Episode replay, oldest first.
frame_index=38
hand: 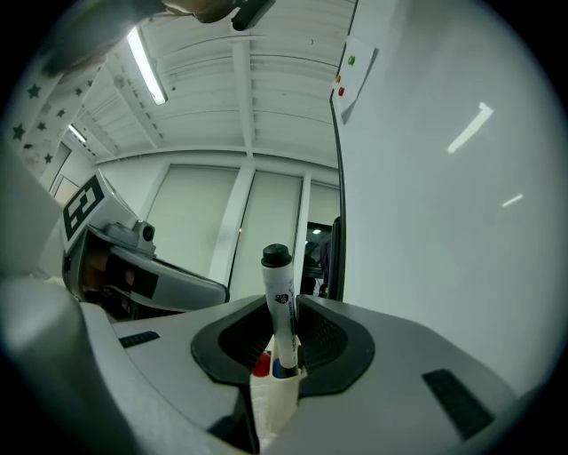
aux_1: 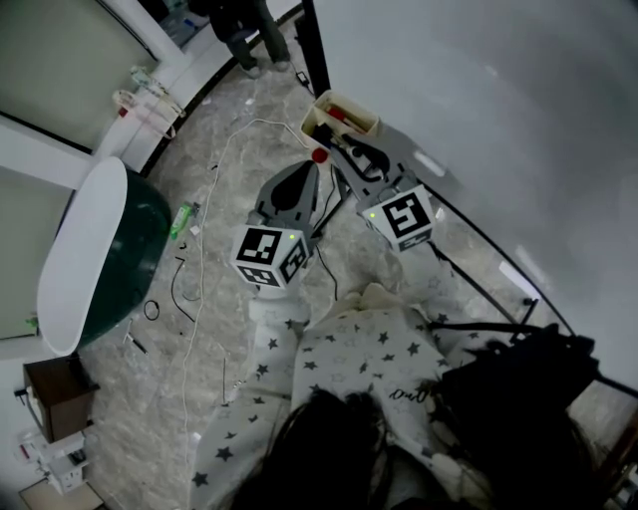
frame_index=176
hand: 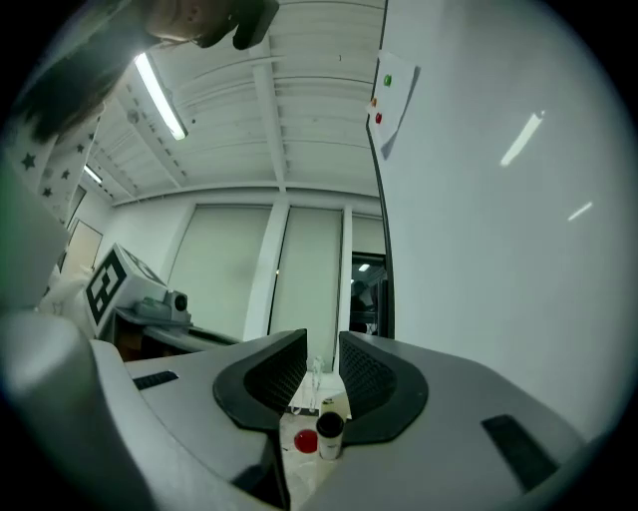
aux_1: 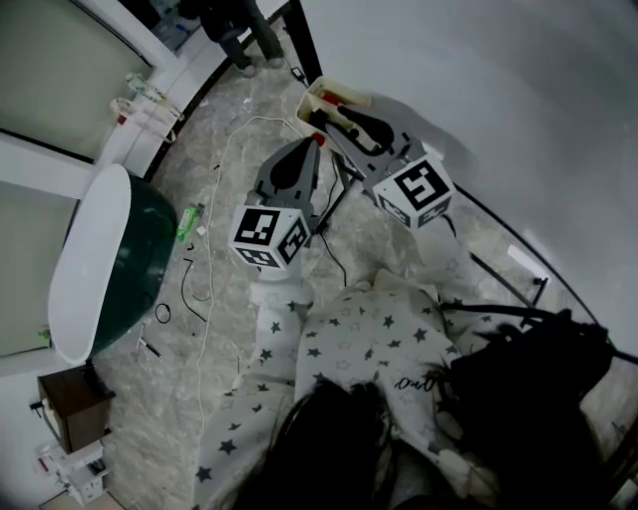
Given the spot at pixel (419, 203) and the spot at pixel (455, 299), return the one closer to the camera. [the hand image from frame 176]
spot at pixel (455, 299)

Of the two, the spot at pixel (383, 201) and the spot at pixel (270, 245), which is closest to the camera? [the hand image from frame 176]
spot at pixel (383, 201)

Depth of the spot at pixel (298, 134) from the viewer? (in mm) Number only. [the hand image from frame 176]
1430

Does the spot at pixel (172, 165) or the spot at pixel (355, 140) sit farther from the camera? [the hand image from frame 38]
spot at pixel (172, 165)

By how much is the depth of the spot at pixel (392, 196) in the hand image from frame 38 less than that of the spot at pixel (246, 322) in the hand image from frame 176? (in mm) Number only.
1390

